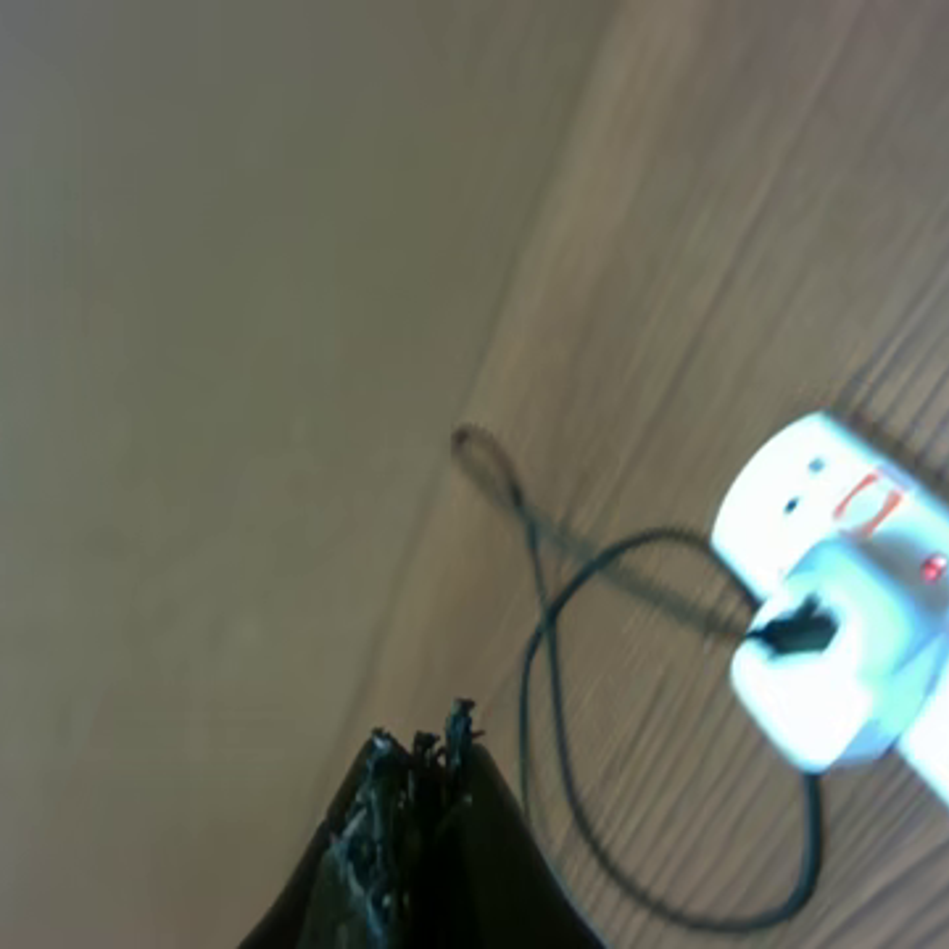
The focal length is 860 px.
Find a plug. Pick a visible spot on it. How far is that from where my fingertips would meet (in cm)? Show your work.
Where the fingertips would meet: at (441, 784), depth ≈ 9.5 cm
Plug: at (839, 657), depth ≈ 25.8 cm
Forward = object depth - fingertip depth = 25.8 - 9.5 = 16.3 cm
Right of the fingertips ≈ 12.0 cm
Down from the fingertips ≈ 2.2 cm
Distance = sqrt(forward^2 + right^2 + down^2) = sqrt(16.3^2 + 12.0^2 + 2.2^2) = 20.4 cm
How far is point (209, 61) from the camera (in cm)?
41.9
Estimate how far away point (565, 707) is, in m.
0.47
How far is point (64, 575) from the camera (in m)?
0.58
